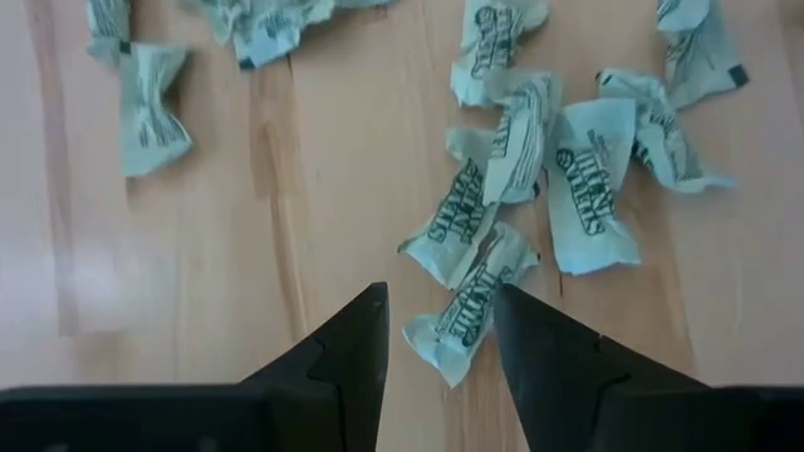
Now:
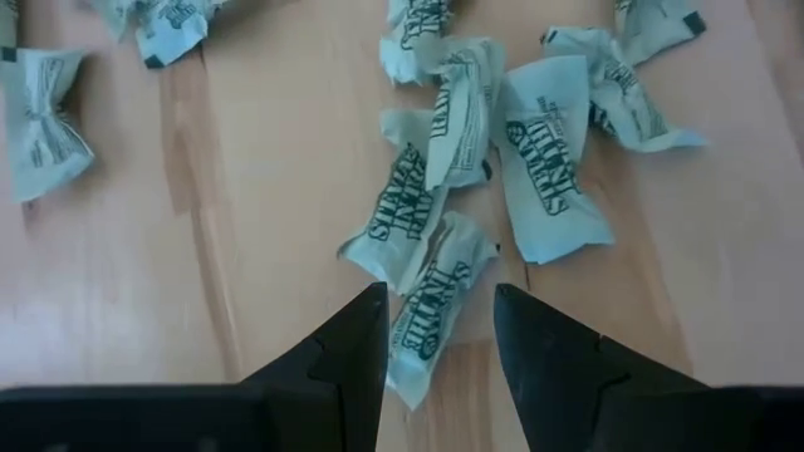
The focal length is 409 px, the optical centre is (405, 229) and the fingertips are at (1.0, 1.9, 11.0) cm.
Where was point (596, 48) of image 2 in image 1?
[645, 92]
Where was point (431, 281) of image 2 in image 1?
[480, 281]
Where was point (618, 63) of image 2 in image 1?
[663, 109]
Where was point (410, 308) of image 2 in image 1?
[459, 302]
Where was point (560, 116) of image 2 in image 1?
[606, 149]
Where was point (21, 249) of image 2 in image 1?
[123, 216]
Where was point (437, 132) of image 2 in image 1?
[496, 153]
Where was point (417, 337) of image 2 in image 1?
[463, 326]
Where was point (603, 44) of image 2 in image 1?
[652, 90]
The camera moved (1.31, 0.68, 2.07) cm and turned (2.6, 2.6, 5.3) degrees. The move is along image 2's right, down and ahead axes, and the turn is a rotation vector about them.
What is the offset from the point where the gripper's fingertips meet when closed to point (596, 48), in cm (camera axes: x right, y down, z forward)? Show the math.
Match in image 1: (645, 92)
Lens distortion: small
Corrected for the turn = (645, 92) rotated by (-2.6, -2.6, -5.3) degrees = (605, 96)
Disparity in y = 96 - 48 = 48 px
Pixels from centre = 96 - 229 = -133 px
Depth = (focal length * move down - pixels from centre * move ahead) / disparity = (409 * 0.68 - (-133) * 2.07) / 48 = (278.12 - (-275.31)) / 48 = 553.43 / 48 = 11.5 cm
Right of the camera = (x - centre x) * depth / focal length = (596 - 405) * 11.5 / 409 = 5.4 cm
Down from the camera = (y - centre y) * depth / focal length = (48 - 229) * 11.5 / 409 = -5.1 cm
From the fingertips = (right, down, depth) - fingertips = (5.4, -5.1, 11.5) - (1.0, 1.9, 11.0) = (4.4, -7.0, 0.5) cm
Is that point where the fingertips would close? no
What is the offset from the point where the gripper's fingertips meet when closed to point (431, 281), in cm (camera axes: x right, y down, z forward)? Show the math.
Match in image 1: (480, 281)
Lens distortion: small
Corrected for the turn = (480, 281) rotated by (-2.6, -2.6, -5.3) degrees = (467, 293)
Disparity in x = 467 - 431 = 36 px
Pixels from centre = 467 - 405 = 62 px
Depth = (focal length * move right - pixels from centre * move ahead) / disparity = (409 * 1.31 - 62 * 2.07) / 36 = (535.79 - 128.34) / 36 = 407.45 / 36 = 11.3 cm
Right of the camera = (x - centre x) * depth / focal length = (431 - 405) * 11.3 / 409 = 0.7 cm
Down from the camera = (y - centre y) * depth / focal length = (281 - 229) * 11.3 / 409 = 1.4 cm
From the fingertips = (right, down, depth) - fingertips = (0.7, 1.4, 11.3) - (1.0, 1.9, 11.0) = (-0.3, -0.5, 0.3) cm
Is that point where the fingertips would close? yes
